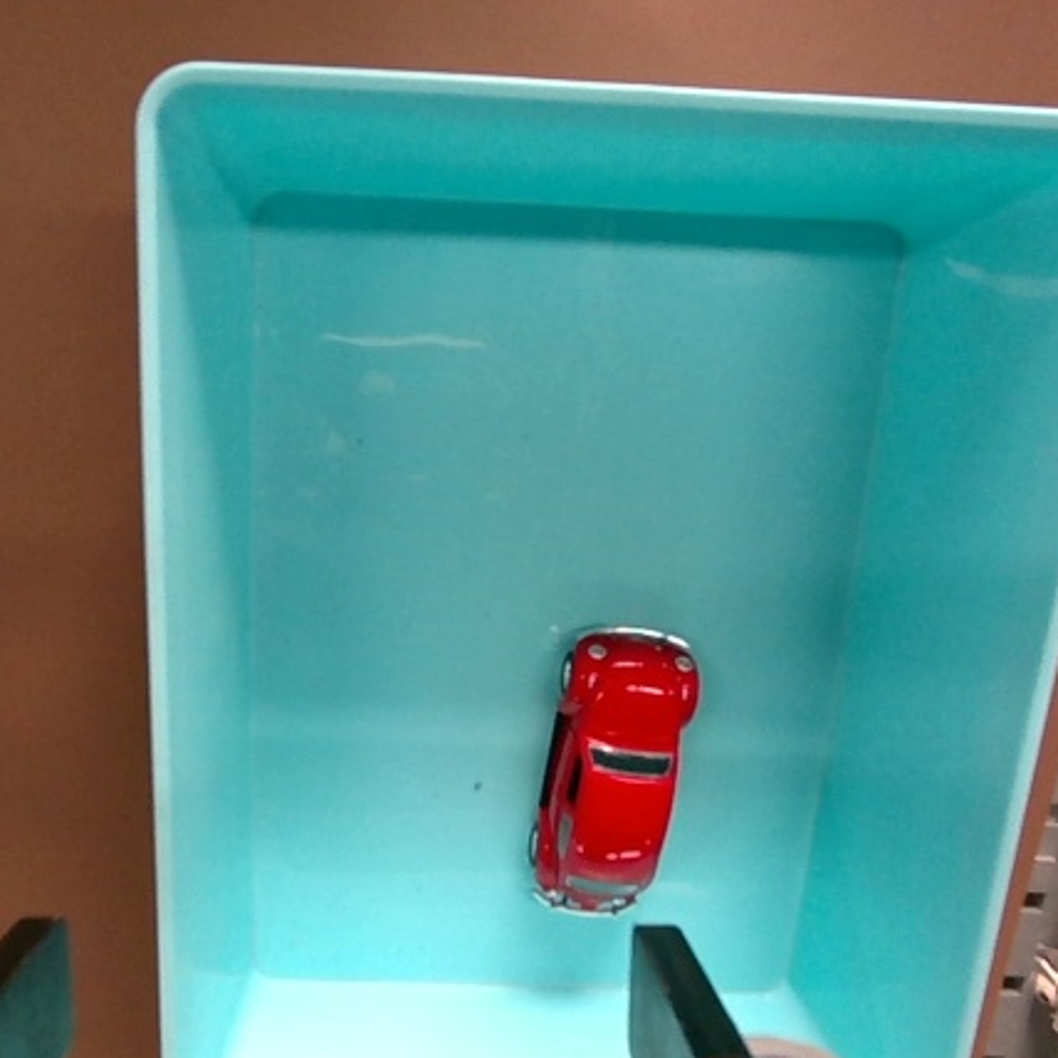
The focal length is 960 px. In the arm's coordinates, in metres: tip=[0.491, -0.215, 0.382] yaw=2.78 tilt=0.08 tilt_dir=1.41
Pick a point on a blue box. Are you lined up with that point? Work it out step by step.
Blue box: at (522, 364)
Spot straight below the gripper: (378, 653)
Offset right in the image: about 0.051 m
Offset up in the image: about 0.105 m
Image right, in the arm's axes = (cos(yaw), sin(yaw)) = (cos(2.78), sin(2.78)) = (-0.935, 0.354)
Image up, in the arm's axes = (-sin(yaw), cos(yaw)) = (-0.354, -0.935)
Move = offset right * image right + offset up * image up = 0.051 * (-0.935, 0.354) + 0.105 * (-0.354, -0.935) = (-0.085, -0.080) m
Goal = tip + move = (0.491, -0.215) + (-0.085, -0.080) = (0.406, -0.295) m
Length of the move = sqrt((-0.085)^2 + (-0.080)^2) = 0.117 m
Lined up (within 0.02 m)? 0.117 >= 0.02, so no
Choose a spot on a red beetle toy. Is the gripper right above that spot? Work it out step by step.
Red beetle toy: at (631, 681)
Spot straight below the gripper: (378, 653)
Offset right in the image: about 0.087 m
Offset up in the image: about -0.004 m
Image right, in the arm's axes = (cos(yaw), sin(yaw)) = (cos(2.78), sin(2.78)) = (-0.935, 0.354)
Image up, in the arm's axes = (-sin(yaw), cos(yaw)) = (-0.354, -0.935)
Move = offset right * image right + offset up * image up = 0.087 * (-0.935, 0.354) + (-0.004) * (-0.354, -0.935) = (-0.080, 0.035) m
Goal = tip + move = (0.491, -0.215) + (-0.080, 0.035) = (0.411, -0.180) m
Length of the move = sqrt((-0.080)^2 + 0.035^2) = 0.087 m
Lined up (within 0.02 m)? 0.087 >= 0.02, so no
